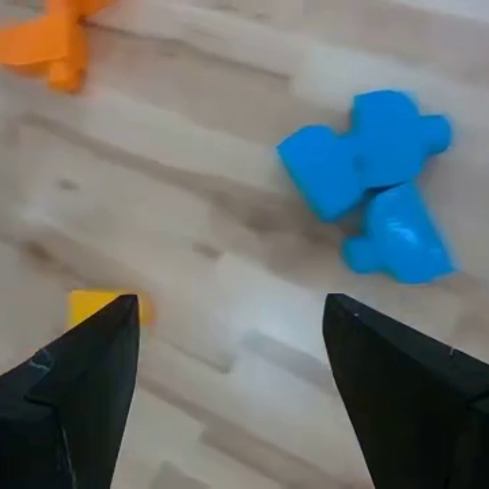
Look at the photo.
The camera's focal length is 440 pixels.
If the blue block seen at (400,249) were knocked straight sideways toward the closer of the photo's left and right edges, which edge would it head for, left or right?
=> Right.
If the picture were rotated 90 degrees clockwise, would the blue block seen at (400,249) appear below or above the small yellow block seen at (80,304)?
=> Below.
